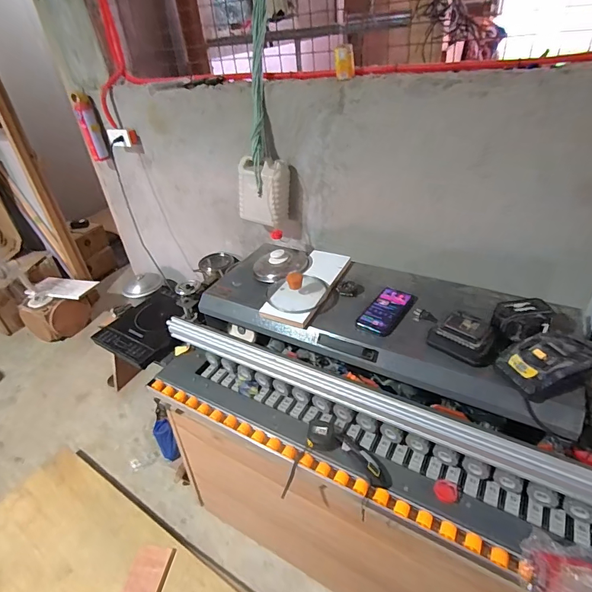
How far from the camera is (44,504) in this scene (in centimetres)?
157.1

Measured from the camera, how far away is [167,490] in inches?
64.02

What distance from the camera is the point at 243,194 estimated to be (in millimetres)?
1388

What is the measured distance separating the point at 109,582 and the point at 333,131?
1.671 metres

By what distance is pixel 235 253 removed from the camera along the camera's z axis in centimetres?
165.8

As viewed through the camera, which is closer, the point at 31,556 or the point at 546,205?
the point at 546,205

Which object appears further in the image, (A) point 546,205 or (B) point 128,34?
(B) point 128,34

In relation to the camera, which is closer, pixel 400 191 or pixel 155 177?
pixel 400 191

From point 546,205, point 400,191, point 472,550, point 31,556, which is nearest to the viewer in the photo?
point 472,550

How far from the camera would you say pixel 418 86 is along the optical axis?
1.011 meters

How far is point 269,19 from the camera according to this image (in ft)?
3.818

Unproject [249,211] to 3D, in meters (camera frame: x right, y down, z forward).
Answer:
(-0.169, -0.309, 1.389)

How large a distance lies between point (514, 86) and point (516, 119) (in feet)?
0.251

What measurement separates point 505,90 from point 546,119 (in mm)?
120

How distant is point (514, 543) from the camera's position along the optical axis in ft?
2.420

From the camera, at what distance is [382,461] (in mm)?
882

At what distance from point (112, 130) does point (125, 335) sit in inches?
36.59

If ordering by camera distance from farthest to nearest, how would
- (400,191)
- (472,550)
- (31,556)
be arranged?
1. (31,556)
2. (400,191)
3. (472,550)

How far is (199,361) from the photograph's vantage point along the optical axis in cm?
118.2

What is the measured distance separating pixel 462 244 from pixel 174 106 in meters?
1.155

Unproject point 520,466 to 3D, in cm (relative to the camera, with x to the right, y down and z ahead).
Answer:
(44.7, 33.7, 79.2)

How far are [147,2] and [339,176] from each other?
3.505ft

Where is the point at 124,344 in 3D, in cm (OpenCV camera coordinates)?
(-55.6, 15.3, 124.8)
